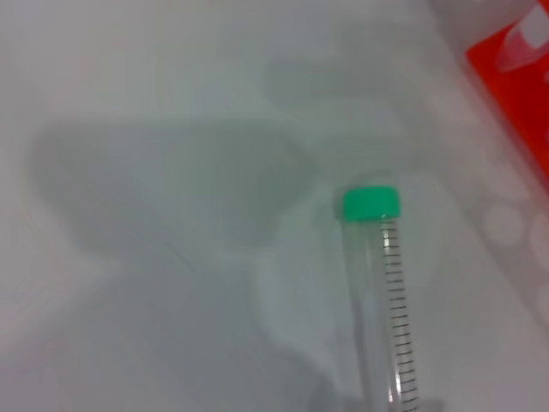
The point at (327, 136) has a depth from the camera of 21.2 centimetres.
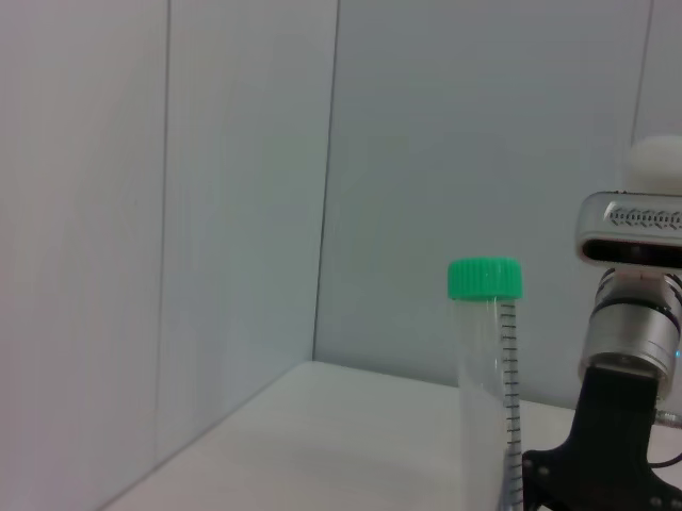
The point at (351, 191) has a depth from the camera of 90.2 centimetres.
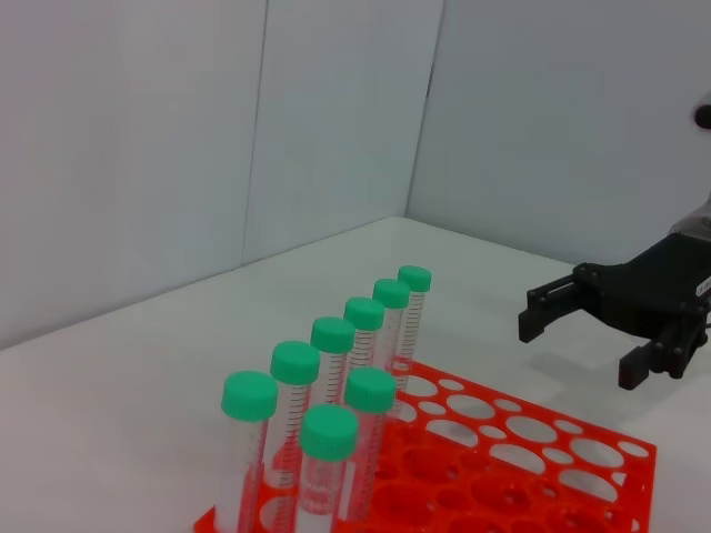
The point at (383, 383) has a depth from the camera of 28.2 centimetres.
